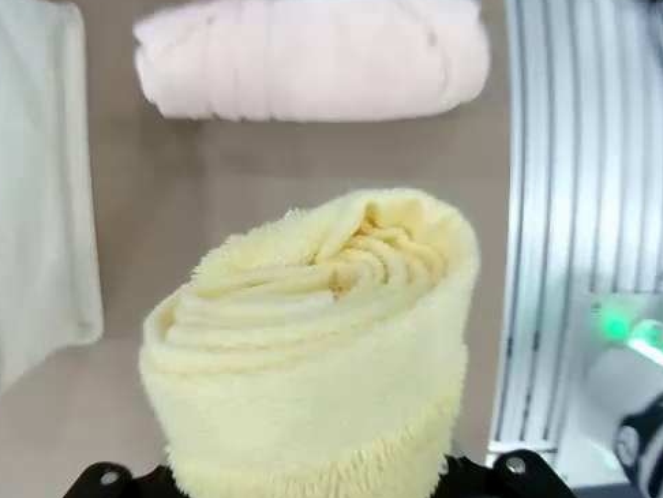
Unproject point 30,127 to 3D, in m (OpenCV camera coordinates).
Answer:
(-0.197, -0.083, 0.277)

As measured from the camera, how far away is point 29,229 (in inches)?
11.11

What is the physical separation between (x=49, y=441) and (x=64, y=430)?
28 mm

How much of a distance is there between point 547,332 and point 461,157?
25.2 cm

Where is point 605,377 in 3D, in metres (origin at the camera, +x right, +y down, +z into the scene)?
(0.291, 0.132, 0.456)

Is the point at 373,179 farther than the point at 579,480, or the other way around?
the point at 579,480

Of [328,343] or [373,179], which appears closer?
[328,343]

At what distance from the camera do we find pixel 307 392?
86 millimetres

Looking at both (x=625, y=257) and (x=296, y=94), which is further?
(x=625, y=257)

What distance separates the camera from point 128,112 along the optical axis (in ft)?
1.136

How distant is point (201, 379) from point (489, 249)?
11.36 inches

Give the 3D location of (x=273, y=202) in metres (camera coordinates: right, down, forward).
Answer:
(-0.041, -0.033, 0.349)

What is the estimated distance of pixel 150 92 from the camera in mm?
290

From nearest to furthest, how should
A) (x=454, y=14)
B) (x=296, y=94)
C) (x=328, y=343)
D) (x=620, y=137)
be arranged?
(x=328, y=343)
(x=454, y=14)
(x=296, y=94)
(x=620, y=137)

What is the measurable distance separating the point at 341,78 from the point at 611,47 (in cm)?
35.9

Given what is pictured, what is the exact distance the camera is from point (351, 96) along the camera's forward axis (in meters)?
0.284

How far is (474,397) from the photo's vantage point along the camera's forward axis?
0.358 m

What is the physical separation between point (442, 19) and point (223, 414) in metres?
0.249

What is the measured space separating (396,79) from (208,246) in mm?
181

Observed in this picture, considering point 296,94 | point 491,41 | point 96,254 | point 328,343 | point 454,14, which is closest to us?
point 328,343

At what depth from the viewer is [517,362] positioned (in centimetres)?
48.8

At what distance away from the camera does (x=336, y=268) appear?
10.0 cm

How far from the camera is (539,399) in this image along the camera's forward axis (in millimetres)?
489
